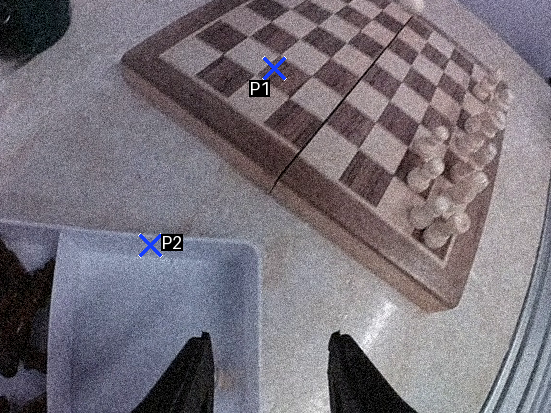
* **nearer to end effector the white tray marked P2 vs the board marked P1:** The white tray.
